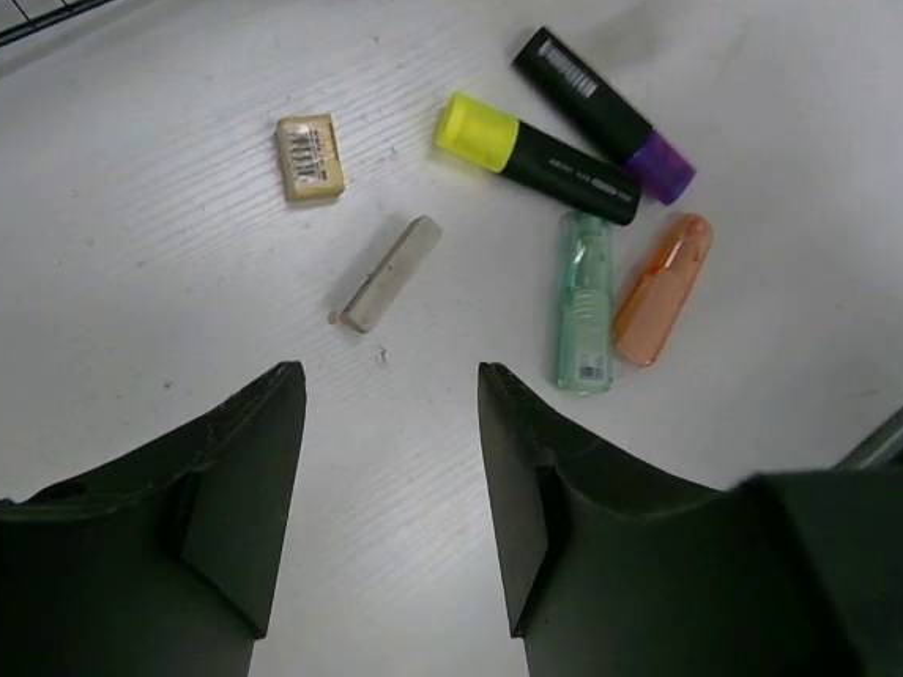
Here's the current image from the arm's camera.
To switch this shot from landscape to portrait, suppose you rotate it a quarter turn to the left, counterclockwise. Would the purple-capped highlighter at 604,114 then sit below or above the tan barcode eraser at 309,156?
(A) above (B) below
A

After a top-bottom mirror of this image, would the tan barcode eraser at 309,156 sit in the left or right half?
(A) left (B) right
A

A caption banner slides in from one edge of the photo. From which edge, top or bottom, must it come to cover the green highlighter at 583,303 before the tan barcode eraser at 309,156?
(A) bottom (B) top
A

Which word wrongly describes where the grey stick eraser at 391,273 is relative to the yellow-capped highlighter at 533,158, left or right?
(A) right (B) left
A

